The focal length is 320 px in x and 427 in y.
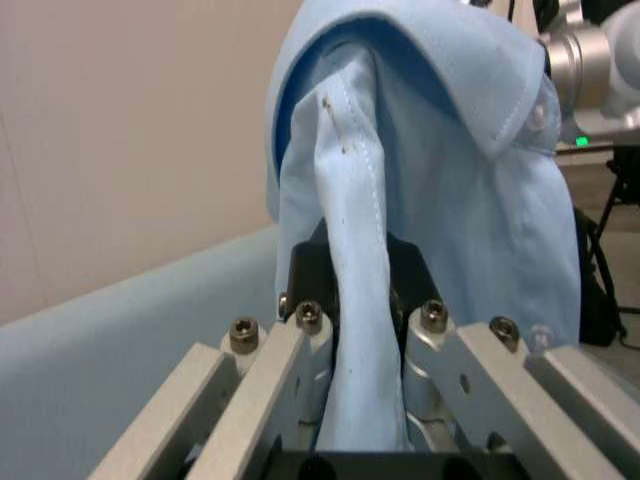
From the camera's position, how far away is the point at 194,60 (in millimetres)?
695

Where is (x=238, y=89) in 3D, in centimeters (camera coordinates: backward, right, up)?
(-77.8, -18.8, 27.6)

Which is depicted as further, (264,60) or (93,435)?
(264,60)

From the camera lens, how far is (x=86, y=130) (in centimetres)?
56.8

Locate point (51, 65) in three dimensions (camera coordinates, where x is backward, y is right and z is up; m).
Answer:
(-0.525, -0.432, 0.217)

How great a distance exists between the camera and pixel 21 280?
0.52 meters

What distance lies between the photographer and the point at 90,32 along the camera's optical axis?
0.56 m

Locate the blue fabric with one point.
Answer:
[356, 330]

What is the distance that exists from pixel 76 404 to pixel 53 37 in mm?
438

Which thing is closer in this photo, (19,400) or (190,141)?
(19,400)

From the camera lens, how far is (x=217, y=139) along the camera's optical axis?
0.75m

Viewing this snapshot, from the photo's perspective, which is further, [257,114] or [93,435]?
[257,114]

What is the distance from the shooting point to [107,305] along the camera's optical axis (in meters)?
0.49

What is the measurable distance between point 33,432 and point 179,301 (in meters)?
0.22

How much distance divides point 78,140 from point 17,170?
91 mm

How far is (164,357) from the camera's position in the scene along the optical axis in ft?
1.77

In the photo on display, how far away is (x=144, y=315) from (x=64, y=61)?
0.34 meters

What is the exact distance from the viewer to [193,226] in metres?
0.72
